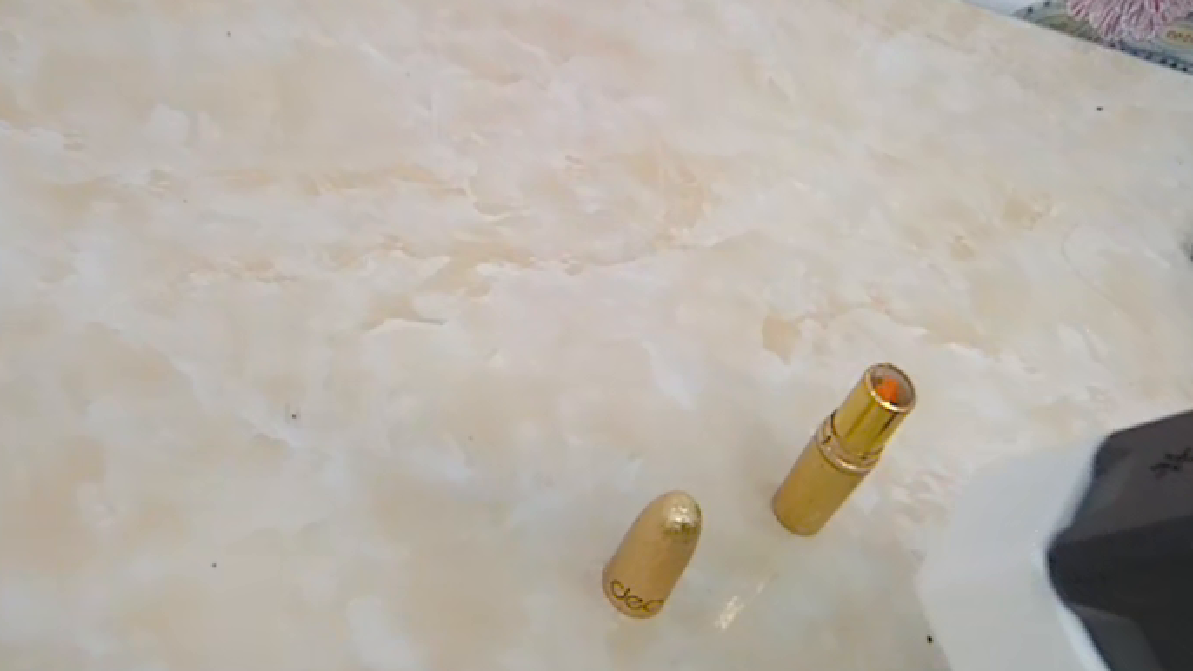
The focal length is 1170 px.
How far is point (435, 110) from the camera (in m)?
0.428
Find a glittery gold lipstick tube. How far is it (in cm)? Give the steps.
Pixel: (842, 454)
Opposite edges: (785, 528), (901, 373)
Size in pixels = √((901 − 785)² + (528 − 373)²) = 194 px
Real size ≈ 5.6 cm
Distance from the camera = focal length × real size ÷ size in pixels = 1170 × 5.6 ÷ 194 = 33.8 cm
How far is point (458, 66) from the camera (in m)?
0.446
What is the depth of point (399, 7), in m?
0.456
